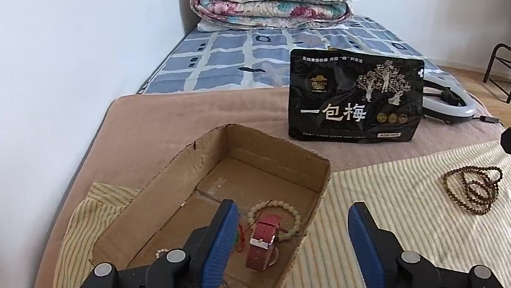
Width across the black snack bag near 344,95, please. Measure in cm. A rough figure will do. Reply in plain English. Side to side, the width of the black snack bag near 344,95 is about 15 cm.
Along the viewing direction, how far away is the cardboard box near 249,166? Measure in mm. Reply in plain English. The depth of the cardboard box near 249,166 is 374 mm.
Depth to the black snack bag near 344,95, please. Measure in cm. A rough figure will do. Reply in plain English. The black snack bag near 344,95 is at a depth of 41 cm.
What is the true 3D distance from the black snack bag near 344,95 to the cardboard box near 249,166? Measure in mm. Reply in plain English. The black snack bag near 344,95 and the cardboard box near 249,166 sit about 190 mm from each other.
